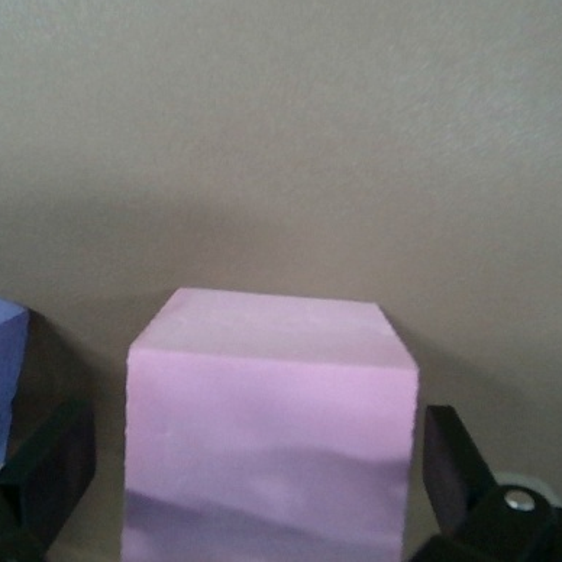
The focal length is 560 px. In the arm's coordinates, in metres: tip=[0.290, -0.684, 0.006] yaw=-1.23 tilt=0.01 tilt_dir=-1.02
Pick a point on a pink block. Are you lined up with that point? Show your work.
Pink block: pixel (270, 403)
Where the gripper would land: (260, 432)
Gap right in the picture ≈ 0.006 m
Gap up in the picture ≈ 0.028 m
Picture right, in the arm's axes = (cos(yaw), sin(yaw)) = (cos(-1.23), sin(-1.23)) = (0.334, -0.942)
Picture up, in the arm's axes = (-sin(yaw), cos(yaw)) = (0.942, 0.334)
Move = gap right * picture right + gap up * picture up = 0.006 * (0.334, -0.942) + 0.028 * (0.942, 0.334) = (0.028, 0.004) m
Target = tip + move = (0.290, -0.684) + (0.028, 0.004) = (0.318, -0.680) m
Distance to move = sqrt(0.028^2 + 0.004^2) = 0.028 m
Lined up (within 0.02 m)? 0.028 >= 0.02, so no
